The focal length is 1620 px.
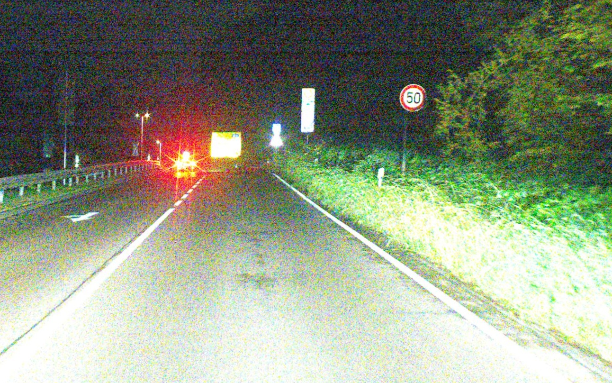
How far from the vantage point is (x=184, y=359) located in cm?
1153

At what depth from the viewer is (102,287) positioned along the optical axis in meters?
17.4

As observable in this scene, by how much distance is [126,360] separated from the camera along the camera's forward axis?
11.5 meters

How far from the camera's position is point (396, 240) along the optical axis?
2608cm

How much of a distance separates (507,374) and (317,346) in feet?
6.61

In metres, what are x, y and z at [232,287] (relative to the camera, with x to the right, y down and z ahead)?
(-0.79, 1.02, 17.50)

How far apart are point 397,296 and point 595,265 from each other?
2.72 meters

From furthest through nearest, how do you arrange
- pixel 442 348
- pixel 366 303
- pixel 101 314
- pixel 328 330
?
pixel 366 303 → pixel 101 314 → pixel 328 330 → pixel 442 348

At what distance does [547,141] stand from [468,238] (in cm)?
164

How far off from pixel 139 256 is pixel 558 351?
1094 cm

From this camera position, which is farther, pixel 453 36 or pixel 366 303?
pixel 453 36

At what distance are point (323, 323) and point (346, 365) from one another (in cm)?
265

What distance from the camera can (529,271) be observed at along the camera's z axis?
1564 centimetres

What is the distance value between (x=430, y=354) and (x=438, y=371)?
1022mm

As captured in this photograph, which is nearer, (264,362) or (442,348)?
(264,362)

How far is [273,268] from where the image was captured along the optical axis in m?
20.3

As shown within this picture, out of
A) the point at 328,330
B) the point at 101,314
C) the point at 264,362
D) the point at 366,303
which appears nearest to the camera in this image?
the point at 264,362

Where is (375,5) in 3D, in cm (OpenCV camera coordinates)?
(291, -771, 6784)

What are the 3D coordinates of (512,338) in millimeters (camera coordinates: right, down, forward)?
(1652, 1167, 13055)

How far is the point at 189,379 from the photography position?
34.8 ft

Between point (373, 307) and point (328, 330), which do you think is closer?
point (328, 330)

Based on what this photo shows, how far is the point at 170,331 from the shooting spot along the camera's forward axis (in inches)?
523

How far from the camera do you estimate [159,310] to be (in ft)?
49.8
